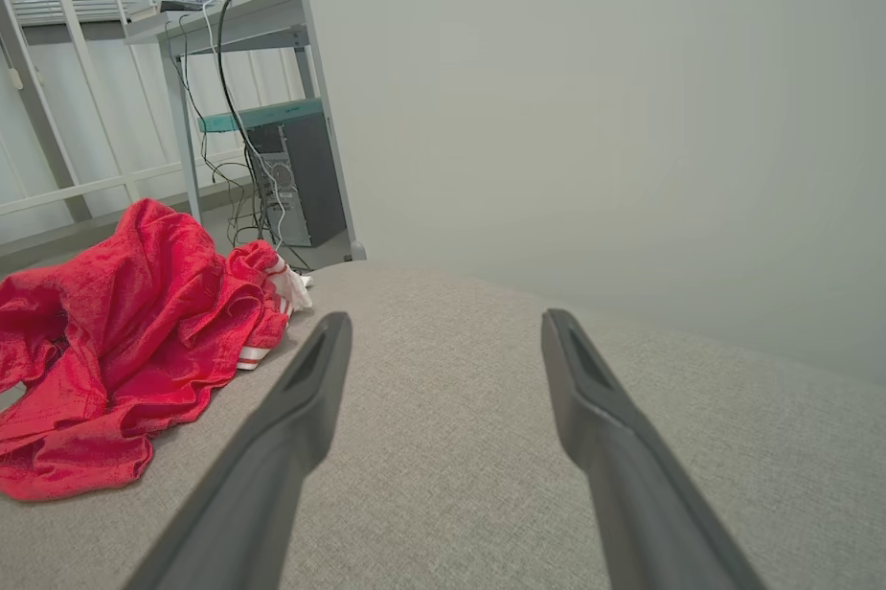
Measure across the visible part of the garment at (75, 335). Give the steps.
Actual size ≈ 14.7 cm
Opposite edges: (16, 273), (164, 429)
Apparent size = √((164 − 16)² + (429 − 273)²) = 215 px
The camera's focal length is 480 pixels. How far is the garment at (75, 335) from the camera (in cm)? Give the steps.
Distance = focal length × actual size ÷ apparent size = 480 × 14.7 ÷ 215 = 32.8 cm
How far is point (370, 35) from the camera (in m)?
0.804
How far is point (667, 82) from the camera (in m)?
0.543
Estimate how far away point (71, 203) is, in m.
1.952
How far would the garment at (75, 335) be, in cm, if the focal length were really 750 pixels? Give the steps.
Distance = focal length × actual size ÷ apparent size = 750 × 14.7 ÷ 215 = 51.3 cm
